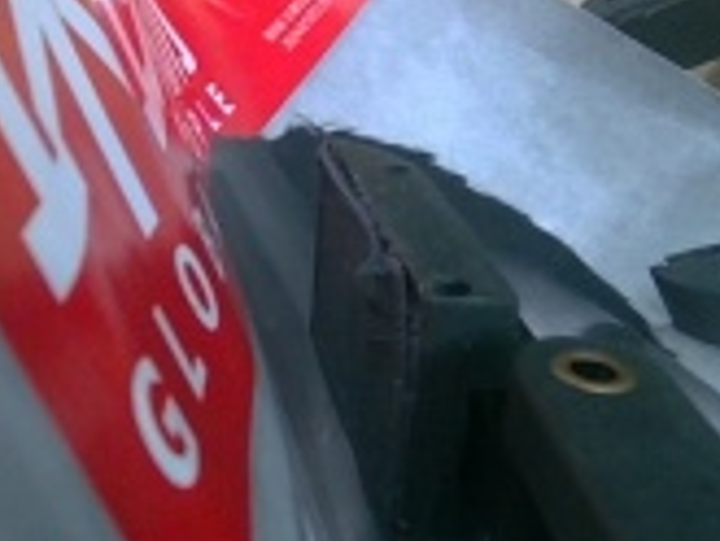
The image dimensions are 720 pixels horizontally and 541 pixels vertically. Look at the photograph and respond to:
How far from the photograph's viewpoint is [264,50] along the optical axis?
0.18m

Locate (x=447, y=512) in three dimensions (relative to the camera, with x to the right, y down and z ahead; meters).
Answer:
(0.007, 0.022, 0.092)

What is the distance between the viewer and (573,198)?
0.600ft

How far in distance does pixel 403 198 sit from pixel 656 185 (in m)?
0.10

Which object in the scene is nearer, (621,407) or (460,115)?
(621,407)

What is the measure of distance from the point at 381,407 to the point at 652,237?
103 mm

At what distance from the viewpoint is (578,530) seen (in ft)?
0.21

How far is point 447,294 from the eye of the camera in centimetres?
8.6

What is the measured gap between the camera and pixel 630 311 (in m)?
0.17

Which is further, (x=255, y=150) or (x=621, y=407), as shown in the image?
(x=255, y=150)

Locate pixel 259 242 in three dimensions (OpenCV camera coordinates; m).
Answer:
(-0.016, -0.004, 0.149)

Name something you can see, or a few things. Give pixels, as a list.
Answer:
- cover (45, 124)

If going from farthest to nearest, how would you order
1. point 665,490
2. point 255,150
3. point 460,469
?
point 255,150 > point 460,469 > point 665,490

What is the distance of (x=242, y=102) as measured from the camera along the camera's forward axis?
170 mm

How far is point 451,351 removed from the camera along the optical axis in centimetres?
8.4

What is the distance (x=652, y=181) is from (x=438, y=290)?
0.11 meters

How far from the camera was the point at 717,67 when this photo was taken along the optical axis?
0.761 ft
